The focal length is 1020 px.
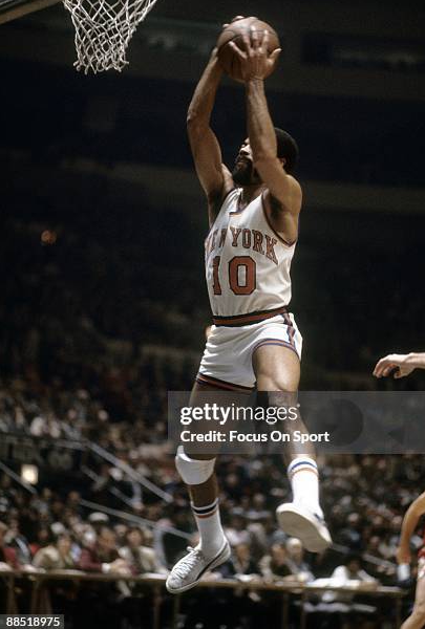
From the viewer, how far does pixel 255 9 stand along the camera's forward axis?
55.6 feet

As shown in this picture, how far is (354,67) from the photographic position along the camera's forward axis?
57.3 ft

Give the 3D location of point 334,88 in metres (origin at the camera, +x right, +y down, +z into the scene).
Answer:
(2.06, -3.83, 17.30)

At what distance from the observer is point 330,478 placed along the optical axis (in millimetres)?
13253

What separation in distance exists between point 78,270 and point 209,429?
38.5 feet

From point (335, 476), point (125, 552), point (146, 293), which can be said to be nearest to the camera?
point (125, 552)

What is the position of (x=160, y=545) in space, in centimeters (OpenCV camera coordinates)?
(-60, 265, 1169)

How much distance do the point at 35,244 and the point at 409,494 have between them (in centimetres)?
769

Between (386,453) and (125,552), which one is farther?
(386,453)

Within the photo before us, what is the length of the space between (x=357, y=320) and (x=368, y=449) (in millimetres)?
2999

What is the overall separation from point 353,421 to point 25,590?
587 centimetres

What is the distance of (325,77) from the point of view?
17.3 metres

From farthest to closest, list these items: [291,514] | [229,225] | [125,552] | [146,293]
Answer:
1. [146,293]
2. [125,552]
3. [229,225]
4. [291,514]

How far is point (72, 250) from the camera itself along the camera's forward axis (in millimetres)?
17006

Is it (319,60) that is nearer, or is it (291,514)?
(291,514)

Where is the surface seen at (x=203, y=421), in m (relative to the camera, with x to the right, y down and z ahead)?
(-0.05, 0.56, 5.33)

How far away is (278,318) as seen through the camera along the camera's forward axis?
5.27 meters

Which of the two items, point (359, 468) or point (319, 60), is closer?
point (359, 468)

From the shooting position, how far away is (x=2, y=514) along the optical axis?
38.6 ft

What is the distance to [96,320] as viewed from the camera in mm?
16129

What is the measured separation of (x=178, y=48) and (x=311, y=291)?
4.58 meters

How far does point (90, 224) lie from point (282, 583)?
29.0 feet

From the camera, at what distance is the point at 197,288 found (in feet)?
55.3
